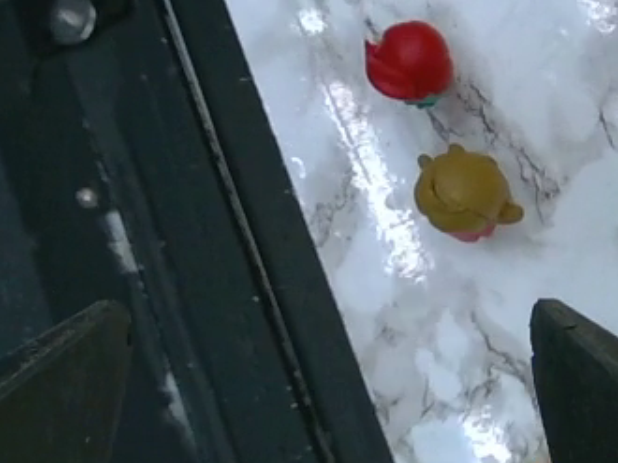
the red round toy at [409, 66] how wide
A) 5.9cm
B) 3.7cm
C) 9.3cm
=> B
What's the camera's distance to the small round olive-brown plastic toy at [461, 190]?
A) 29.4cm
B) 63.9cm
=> A
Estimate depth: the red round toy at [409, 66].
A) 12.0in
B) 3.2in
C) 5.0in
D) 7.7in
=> A
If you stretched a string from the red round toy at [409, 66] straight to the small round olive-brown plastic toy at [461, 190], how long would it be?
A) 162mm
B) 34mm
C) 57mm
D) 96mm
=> C
